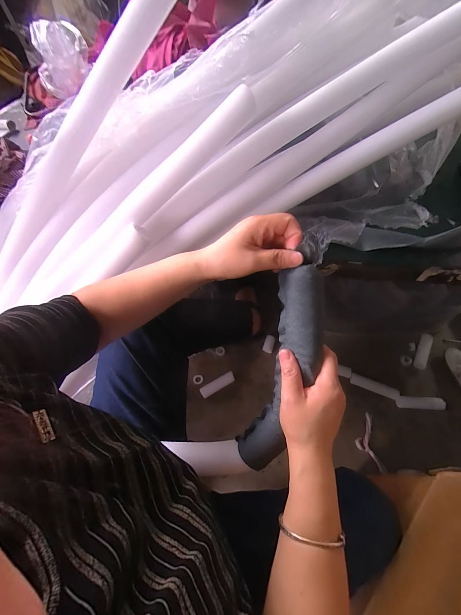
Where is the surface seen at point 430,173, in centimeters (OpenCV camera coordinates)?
(45.4, -30.3, 57.1)

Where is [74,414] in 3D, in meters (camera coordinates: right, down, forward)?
(-0.149, 0.102, 0.240)

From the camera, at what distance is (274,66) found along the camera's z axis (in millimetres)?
441

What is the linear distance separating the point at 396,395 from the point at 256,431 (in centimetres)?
90.4

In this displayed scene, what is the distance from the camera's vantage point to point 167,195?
428 mm

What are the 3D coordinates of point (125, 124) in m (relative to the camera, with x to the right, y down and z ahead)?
(-0.188, -0.326, 0.448)

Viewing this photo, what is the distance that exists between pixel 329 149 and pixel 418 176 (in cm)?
28.3

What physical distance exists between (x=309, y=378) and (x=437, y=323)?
1045mm

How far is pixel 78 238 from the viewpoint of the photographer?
0.429m

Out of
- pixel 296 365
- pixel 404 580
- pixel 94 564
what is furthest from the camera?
pixel 404 580

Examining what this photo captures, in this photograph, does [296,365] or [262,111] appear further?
[262,111]

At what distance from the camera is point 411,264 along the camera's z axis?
0.490 m

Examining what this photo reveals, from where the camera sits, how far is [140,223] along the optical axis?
0.437 meters

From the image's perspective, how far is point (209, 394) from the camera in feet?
3.433

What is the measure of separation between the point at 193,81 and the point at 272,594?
2.291ft

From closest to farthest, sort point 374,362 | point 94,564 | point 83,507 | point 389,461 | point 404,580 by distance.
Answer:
point 94,564, point 83,507, point 404,580, point 389,461, point 374,362

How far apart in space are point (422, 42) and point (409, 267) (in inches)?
13.89

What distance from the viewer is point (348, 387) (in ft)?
3.302

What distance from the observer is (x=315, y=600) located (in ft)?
0.722

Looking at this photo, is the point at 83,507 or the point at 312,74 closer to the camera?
the point at 83,507

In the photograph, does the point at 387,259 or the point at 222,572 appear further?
the point at 387,259

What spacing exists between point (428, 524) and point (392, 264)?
17.81 inches

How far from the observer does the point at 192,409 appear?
1.015 metres
